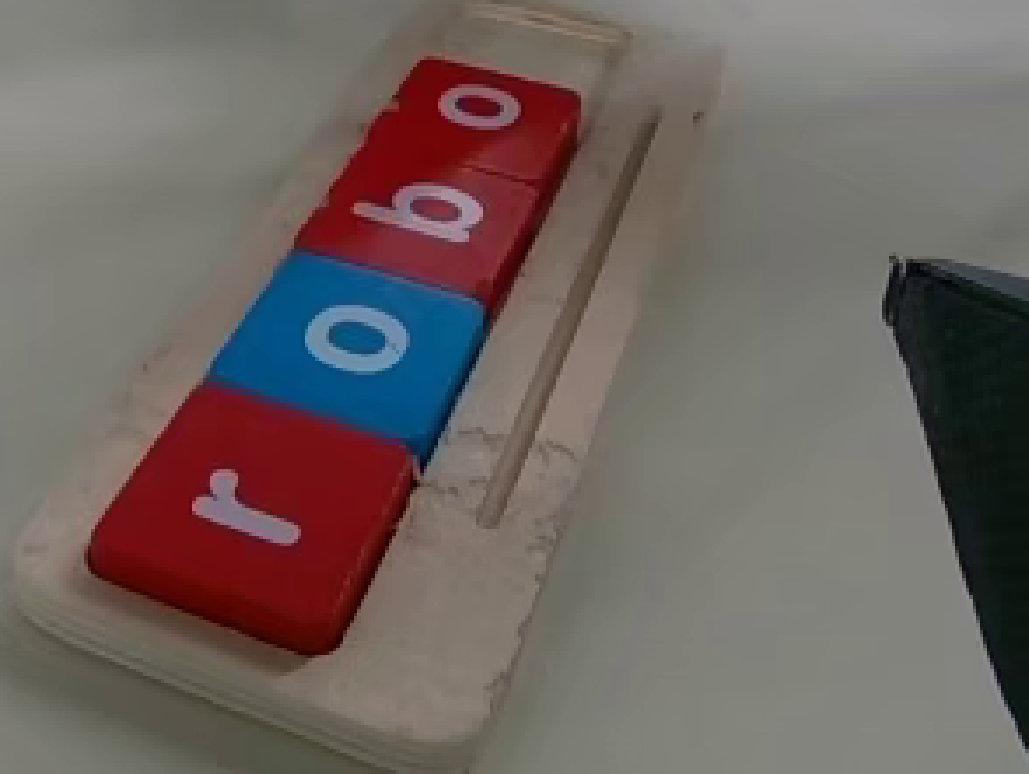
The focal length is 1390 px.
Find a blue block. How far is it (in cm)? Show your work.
Location: (365, 348)
Edge pixels: (252, 305), (461, 386)
Size in the image = √((461 - 252)² + (386 - 305)²) = 224 px
Actual size ≈ 3.5 cm
Depth = focal length × actual size / size in the image = 1390 × 3.5 / 224 = 21.7 cm
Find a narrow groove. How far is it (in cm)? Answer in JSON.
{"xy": [621, 197], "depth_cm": 25.3}
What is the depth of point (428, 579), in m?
0.179
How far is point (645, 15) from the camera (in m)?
0.321
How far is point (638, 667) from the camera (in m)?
0.181
